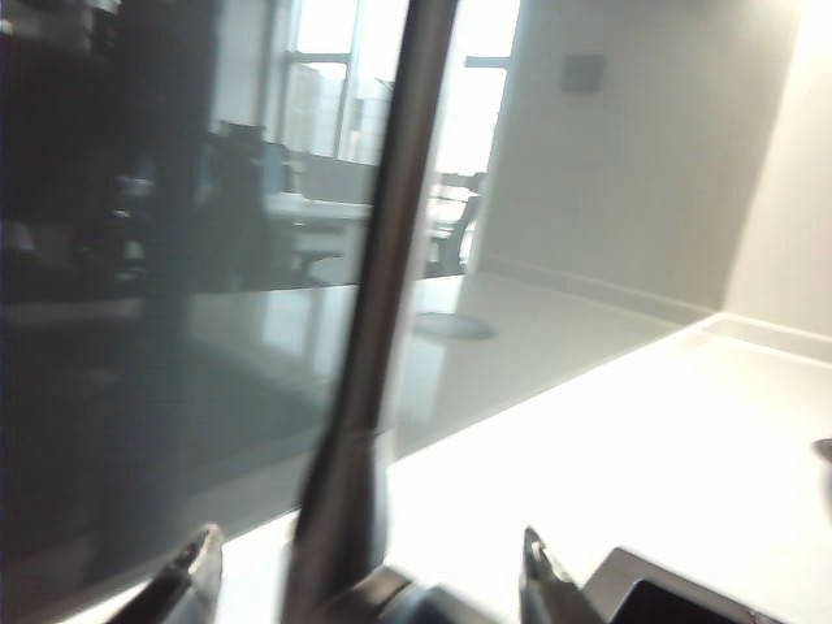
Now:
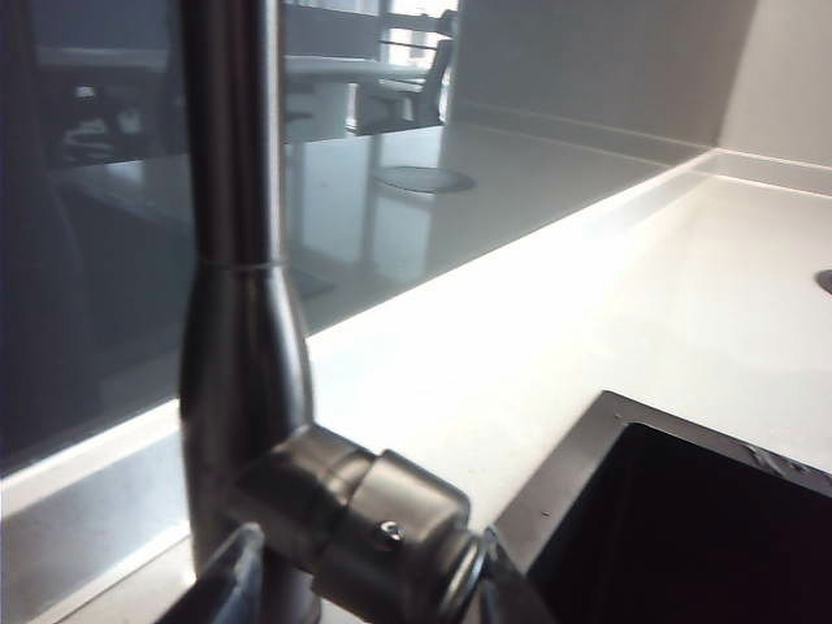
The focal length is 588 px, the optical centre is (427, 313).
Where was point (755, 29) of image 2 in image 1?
[756, 210]
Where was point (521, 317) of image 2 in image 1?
[540, 466]
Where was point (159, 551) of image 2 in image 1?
out of view
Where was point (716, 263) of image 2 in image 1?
[722, 425]
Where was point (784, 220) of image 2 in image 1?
[787, 385]
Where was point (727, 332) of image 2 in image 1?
[731, 496]
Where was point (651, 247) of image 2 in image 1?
[661, 404]
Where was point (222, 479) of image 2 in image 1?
[314, 604]
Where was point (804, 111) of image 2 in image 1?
[803, 284]
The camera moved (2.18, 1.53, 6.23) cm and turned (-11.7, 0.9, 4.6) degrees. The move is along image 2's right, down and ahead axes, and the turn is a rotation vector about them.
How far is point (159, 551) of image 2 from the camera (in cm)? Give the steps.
Same point in image 1: out of view, so can't triangulate
Depth by eye ≈ 24.1 cm
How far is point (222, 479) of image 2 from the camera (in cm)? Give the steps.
Same point in image 1: (314, 604)
Lens distortion: small
Corrected for the turn = (314, 604) rotated by (11.7, -0.9, -4.6) degrees = (331, 475)
Parallax in x = 331 - 222 = 109 px
Pixels from centre = 331 - 427 = -96 px
Depth = (focal length × move right - pixels from centre × move ahead) / parallax = (588 × 2.18 - (-96) × 6.23) / 109 = (1281.84 - (-598.08)) / 109 = 1879.92 / 109 = 17.2 cm
